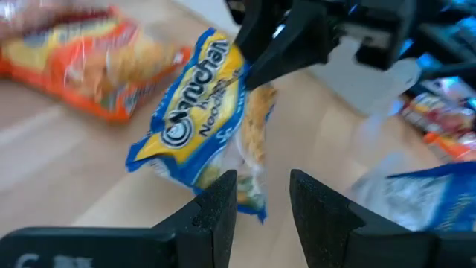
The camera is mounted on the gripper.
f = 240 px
If things can only be pushed leftward in the camera's view, which of the blue-and-yellow noodle packet near [204, 138] or the orange-and-yellow packet near [93, 62] should be pushed to widen the gap between them? -> the orange-and-yellow packet
Moving from the orange-and-yellow packet near [93, 62] to the blue-and-yellow noodle packet near [204, 138], does the horizontal pixel coordinate increase? -> yes
